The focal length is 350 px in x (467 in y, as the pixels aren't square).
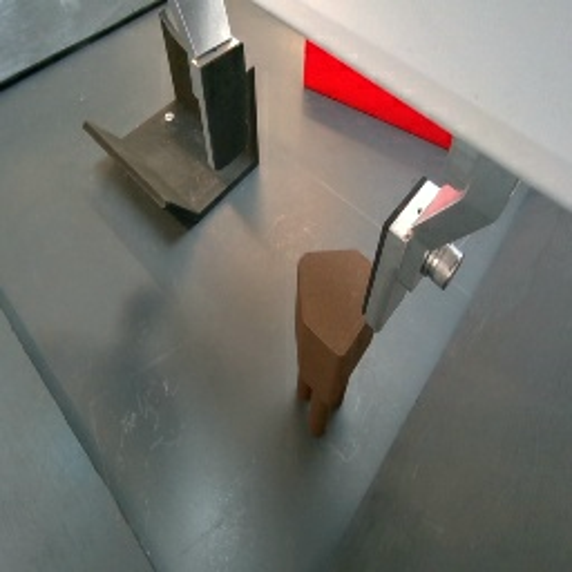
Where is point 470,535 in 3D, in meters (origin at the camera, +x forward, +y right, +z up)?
(0.151, 0.084, -0.082)

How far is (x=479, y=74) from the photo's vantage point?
0.061 meters

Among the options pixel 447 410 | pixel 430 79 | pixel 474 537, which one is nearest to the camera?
pixel 430 79

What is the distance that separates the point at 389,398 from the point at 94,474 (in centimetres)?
18.9

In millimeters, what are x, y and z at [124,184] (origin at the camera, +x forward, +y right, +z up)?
(331, -148, 73)

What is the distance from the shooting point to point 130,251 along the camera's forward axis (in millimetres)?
295

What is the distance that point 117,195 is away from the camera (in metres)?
0.324

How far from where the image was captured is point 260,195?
1.059 feet

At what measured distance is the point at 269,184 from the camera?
12.96 inches

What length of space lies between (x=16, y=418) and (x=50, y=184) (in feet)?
0.645

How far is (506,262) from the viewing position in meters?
0.264

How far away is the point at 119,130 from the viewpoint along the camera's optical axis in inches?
14.45

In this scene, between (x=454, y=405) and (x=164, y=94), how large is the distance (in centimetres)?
37.2

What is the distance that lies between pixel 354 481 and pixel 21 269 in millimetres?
289

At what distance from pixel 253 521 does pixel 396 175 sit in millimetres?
259

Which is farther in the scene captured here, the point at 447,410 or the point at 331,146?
the point at 331,146

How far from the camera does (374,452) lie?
22.2 cm

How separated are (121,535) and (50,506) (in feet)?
0.124

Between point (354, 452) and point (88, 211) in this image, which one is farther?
point (88, 211)

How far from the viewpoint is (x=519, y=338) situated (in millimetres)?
208

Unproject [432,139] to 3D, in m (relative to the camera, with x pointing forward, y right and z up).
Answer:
(0.352, 0.155, 0.112)

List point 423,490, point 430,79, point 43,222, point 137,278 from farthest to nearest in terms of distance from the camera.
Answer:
1. point 43,222
2. point 137,278
3. point 423,490
4. point 430,79

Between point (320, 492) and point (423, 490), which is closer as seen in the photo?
point (423, 490)
